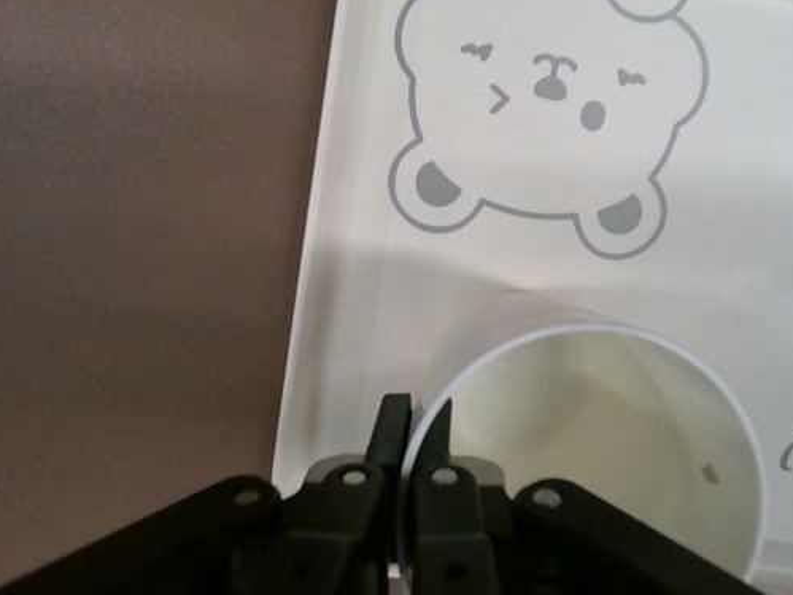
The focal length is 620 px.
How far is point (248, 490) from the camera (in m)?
0.114
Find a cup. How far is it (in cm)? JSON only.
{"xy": [563, 392], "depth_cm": 20.0}
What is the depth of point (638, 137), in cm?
20.5
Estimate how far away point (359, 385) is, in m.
0.207
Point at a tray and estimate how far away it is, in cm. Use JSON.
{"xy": [687, 137], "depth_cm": 20.7}
